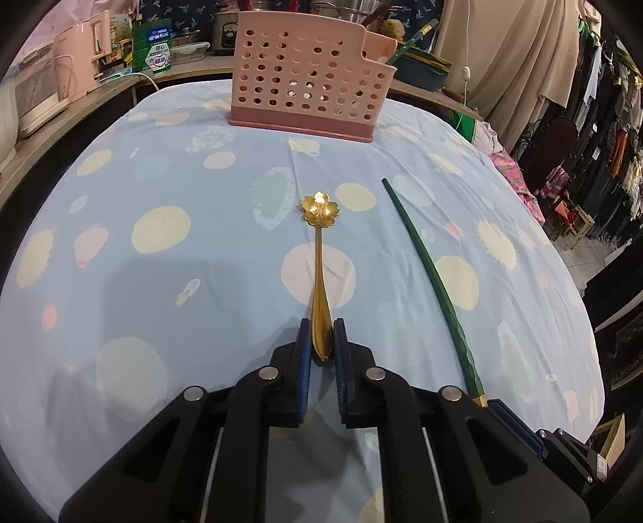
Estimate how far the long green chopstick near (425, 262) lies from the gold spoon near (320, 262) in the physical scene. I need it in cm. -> 7.9 centimeters
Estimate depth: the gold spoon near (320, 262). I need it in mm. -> 155 millimeters
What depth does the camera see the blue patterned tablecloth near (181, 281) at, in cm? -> 12.8 centimeters
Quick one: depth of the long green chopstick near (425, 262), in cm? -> 17.1 centimeters
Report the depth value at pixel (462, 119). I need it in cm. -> 74.5 centimeters
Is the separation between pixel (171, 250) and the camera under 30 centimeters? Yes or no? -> Yes
